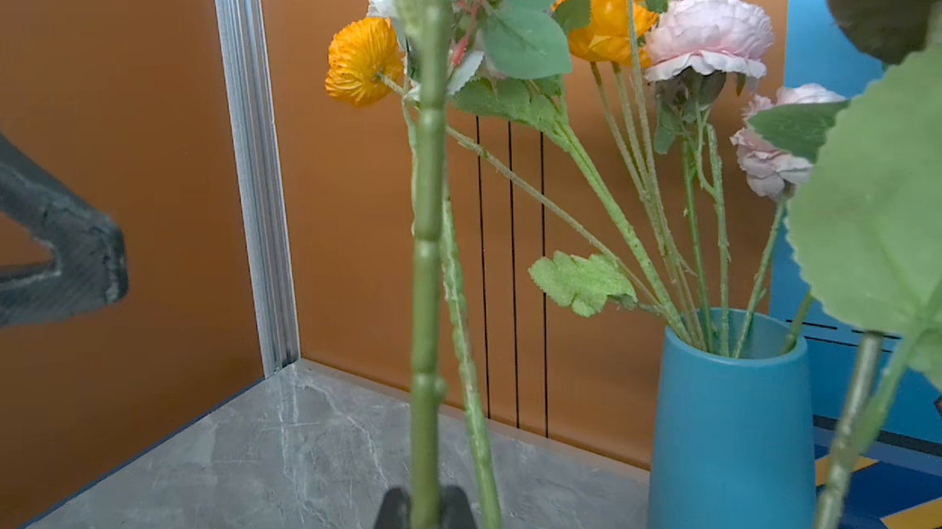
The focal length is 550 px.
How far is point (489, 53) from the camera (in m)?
0.238
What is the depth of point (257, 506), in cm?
52.3
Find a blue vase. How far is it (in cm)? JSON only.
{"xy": [730, 517], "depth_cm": 29.9}
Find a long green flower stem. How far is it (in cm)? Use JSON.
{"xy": [845, 445], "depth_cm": 12.6}
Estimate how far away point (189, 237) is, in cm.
71.9
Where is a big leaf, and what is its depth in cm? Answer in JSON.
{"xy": [528, 45], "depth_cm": 23.3}
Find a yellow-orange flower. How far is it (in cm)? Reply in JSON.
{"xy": [363, 52], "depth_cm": 36.1}
